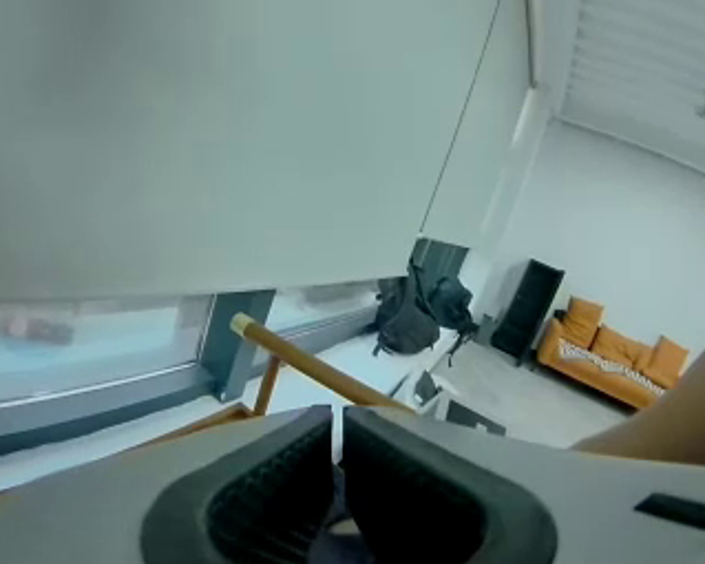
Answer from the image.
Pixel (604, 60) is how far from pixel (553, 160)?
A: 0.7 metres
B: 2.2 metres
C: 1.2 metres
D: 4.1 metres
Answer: C
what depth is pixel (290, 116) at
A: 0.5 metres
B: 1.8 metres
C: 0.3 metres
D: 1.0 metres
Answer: A
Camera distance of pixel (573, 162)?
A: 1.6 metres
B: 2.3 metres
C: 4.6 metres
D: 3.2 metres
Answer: D
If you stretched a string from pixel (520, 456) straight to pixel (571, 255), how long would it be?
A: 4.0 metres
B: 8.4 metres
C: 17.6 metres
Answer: A
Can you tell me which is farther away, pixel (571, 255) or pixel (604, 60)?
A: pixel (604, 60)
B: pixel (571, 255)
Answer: B
